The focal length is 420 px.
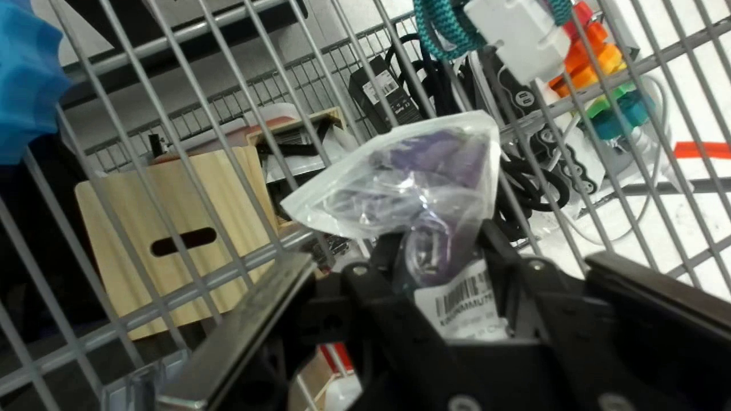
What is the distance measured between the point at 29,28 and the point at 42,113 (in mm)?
33

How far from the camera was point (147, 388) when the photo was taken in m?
0.19

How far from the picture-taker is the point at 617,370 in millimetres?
76

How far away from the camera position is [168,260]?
39.5 centimetres

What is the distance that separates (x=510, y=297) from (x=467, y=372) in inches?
2.10

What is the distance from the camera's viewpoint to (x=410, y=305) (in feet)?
0.33

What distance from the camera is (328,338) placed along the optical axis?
0.386 ft

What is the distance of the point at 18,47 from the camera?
0.518ft

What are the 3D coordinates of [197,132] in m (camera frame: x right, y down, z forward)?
(-0.321, -0.141, 0.805)

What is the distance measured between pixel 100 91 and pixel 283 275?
14.6 centimetres

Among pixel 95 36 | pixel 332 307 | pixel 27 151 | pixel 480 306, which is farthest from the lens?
pixel 95 36

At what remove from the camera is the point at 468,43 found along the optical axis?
21.1cm

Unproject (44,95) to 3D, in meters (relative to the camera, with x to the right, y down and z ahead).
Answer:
(-0.130, -0.045, 0.170)

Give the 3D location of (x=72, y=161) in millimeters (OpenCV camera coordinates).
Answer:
(-356, -55, 511)

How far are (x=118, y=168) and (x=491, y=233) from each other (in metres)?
0.80

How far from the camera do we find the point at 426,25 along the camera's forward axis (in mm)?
219

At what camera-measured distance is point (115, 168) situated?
76.5 centimetres

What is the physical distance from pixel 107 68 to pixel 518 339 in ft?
0.70

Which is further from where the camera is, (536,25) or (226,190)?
(226,190)

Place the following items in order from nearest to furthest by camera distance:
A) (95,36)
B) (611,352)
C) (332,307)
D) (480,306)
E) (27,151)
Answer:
(611,352) < (332,307) < (480,306) < (27,151) < (95,36)

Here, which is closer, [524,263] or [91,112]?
[524,263]

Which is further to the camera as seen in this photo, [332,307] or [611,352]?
[332,307]
